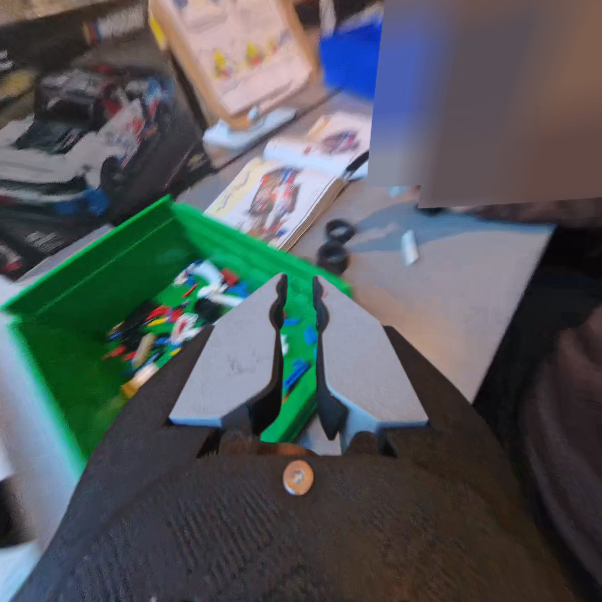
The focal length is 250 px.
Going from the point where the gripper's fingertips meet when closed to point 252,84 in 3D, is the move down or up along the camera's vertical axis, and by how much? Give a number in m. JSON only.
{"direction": "up", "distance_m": 0.442}

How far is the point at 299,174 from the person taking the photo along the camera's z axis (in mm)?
437

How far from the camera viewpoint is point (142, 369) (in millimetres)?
297

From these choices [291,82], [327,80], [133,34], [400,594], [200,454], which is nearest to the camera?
[400,594]

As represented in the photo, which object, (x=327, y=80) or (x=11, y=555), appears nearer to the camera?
(x=11, y=555)

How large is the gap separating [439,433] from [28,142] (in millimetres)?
614

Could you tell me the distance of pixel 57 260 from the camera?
458 mm

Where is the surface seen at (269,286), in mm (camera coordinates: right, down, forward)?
(-15, -7, 119)

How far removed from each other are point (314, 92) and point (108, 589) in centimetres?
97.5

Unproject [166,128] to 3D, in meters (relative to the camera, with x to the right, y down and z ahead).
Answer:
(-0.265, -0.339, 0.497)

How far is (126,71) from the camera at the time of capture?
41.8 cm

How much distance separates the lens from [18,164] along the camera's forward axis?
386 mm

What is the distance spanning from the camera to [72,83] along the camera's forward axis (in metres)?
0.39

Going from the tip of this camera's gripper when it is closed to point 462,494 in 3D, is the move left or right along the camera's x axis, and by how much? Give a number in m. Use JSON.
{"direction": "right", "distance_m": 0.032}

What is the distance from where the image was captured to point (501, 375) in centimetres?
33.4

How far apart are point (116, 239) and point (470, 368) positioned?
16.48 inches

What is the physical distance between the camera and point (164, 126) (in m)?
0.49

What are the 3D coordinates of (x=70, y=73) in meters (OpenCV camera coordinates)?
(-0.346, -0.341, 0.379)

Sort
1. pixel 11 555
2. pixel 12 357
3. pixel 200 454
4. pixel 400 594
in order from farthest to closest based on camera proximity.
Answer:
pixel 12 357, pixel 11 555, pixel 200 454, pixel 400 594

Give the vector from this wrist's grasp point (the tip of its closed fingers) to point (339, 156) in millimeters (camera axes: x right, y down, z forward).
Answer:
(68, -241, 295)

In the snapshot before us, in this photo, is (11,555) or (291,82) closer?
(11,555)

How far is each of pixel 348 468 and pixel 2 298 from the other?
2.069ft

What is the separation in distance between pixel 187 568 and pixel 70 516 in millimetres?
27

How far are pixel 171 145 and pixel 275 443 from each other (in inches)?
23.15

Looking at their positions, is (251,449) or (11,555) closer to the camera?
(251,449)

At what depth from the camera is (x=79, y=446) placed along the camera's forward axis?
16.7 centimetres

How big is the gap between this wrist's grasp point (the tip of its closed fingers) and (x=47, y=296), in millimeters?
304
